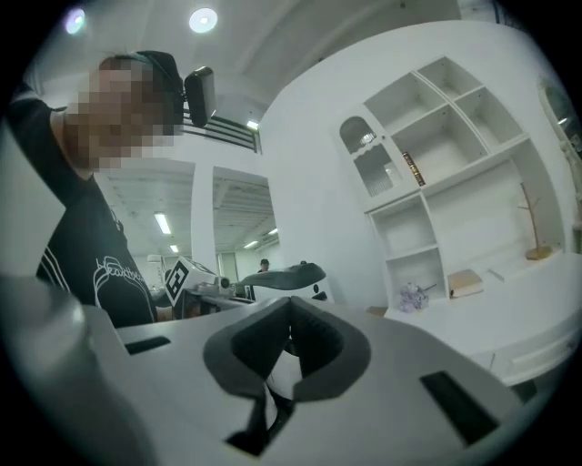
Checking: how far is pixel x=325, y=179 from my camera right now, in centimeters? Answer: 114.2 centimeters
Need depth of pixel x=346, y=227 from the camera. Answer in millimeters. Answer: 1008 millimeters
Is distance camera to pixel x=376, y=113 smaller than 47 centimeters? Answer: no
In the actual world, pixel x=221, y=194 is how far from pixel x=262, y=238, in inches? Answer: 126.4 inches
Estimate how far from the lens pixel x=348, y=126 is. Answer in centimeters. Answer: 69.6 centimeters
